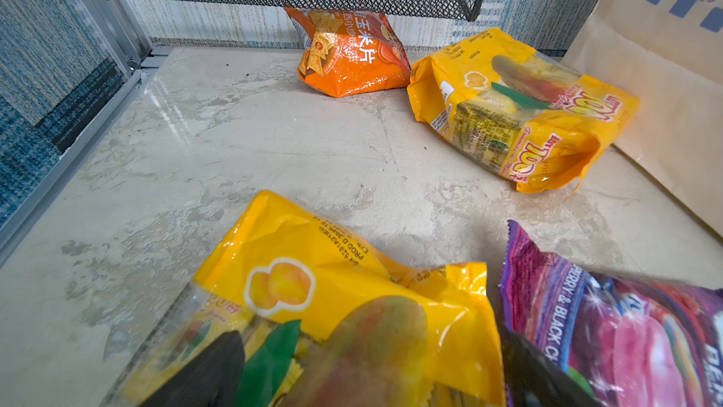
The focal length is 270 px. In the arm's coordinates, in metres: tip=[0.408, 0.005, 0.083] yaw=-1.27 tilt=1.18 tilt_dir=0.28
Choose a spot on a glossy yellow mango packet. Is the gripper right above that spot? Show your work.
Glossy yellow mango packet: at (333, 289)
Where the gripper would land: (367, 355)
Offset right in the picture ≈ -0.013 m
Offset up in the picture ≈ 0.022 m
Picture right, in the arm's axes = (cos(yaw), sin(yaw)) = (cos(-1.27), sin(-1.27)) = (0.296, -0.955)
Picture up, in the arm's axes = (-sin(yaw), cos(yaw)) = (0.955, 0.296)
Move = offset right * picture right + offset up * picture up = -0.013 * (0.296, -0.955) + 0.022 * (0.955, 0.296) = (0.017, 0.019) m
Goal = tip + move = (0.408, 0.005) + (0.017, 0.019) = (0.425, 0.024) m
Length of the move = sqrt(0.017^2 + 0.019^2) = 0.025 m
Lined up (within 0.02 m)? 0.025 >= 0.02, so no
